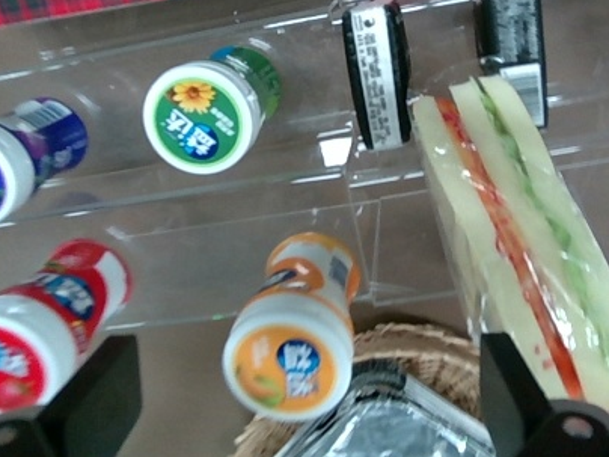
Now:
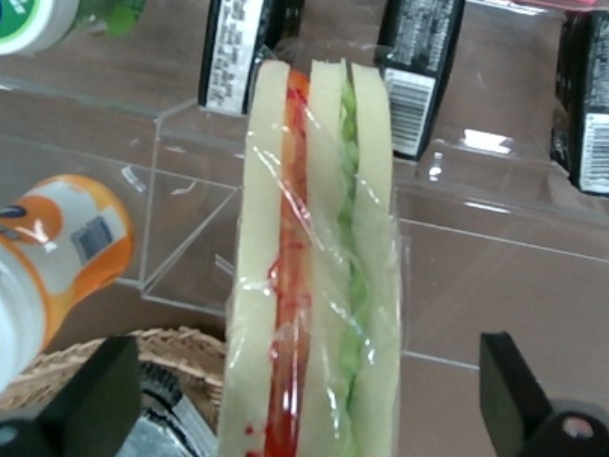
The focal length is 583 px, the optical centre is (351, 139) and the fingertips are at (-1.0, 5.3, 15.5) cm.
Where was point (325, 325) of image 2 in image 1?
[551, 266]
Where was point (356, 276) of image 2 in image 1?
[556, 226]
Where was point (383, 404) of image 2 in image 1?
out of view
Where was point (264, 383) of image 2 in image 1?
[531, 317]
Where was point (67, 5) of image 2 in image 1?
[256, 116]
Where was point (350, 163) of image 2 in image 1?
[513, 150]
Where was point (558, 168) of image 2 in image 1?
out of view
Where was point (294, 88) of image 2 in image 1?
[446, 111]
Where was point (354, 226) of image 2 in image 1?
[538, 193]
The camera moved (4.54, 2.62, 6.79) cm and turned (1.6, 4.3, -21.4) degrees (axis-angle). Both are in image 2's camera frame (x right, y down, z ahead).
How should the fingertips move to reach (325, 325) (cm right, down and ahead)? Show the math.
Match in image 1: (551, 266)
Lens distortion: small
Without the rotation = (551, 266) rotated by (-1.6, -4.3, 21.4) degrees = (444, 336)
Disparity in x = 444 − 325 = 119 px
Pixels from centre = 444 − 351 = 93 px
Depth = (focal length × move right − pixels from centre × move ahead) ÷ disparity = (583 × 4.54 − 93 × 6.79) ÷ 119 = (2646.82 − 631.47) ÷ 119 = 2015.35 ÷ 119 = 16.9 cm
Right of the camera = (x − centre x) × depth ÷ focal length = (325 − 351) × 16.9 ÷ 583 = -0.8 cm
Down from the camera = (y − centre y) × depth ÷ focal length = (325 − 139) × 16.9 ÷ 583 = 5.4 cm
From the fingertips = (right, down, depth) − fingertips = (-0.8, 5.4, 16.9) − (-1.0, 5.3, 15.5) = (0.2, 0.1, 1.4) cm
Between the fingers? maybe
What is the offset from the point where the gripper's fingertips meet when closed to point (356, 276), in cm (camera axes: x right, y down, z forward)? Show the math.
Match in image 1: (556, 226)
Lens distortion: small
Without the rotation = (556, 226) rotated by (-1.6, -4.3, 21.4) degrees = (462, 300)
Disparity in x = 462 − 356 = 106 px
Pixels from centre = 462 − 351 = 111 px
Depth = (focal length × move right − pixels from centre × move ahead) ÷ disparity = (583 × 4.54 − 111 × 6.79) ÷ 106 = (2646.82 − 753.69) ÷ 106 = 1893.13 ÷ 106 = 17.9 cm
Right of the camera = (x − centre x) × depth ÷ focal length = (356 − 351) × 17.9 ÷ 583 = 0.2 cm
Down from the camera = (y − centre y) × depth ÷ focal length = (276 − 139) × 17.9 ÷ 583 = 4.2 cm
From the fingertips = (right, down, depth) − fingertips = (0.2, 4.2, 17.9) − (-1.0, 5.3, 15.5) = (1.2, -1.1, 2.4) cm
Between the fingers? no
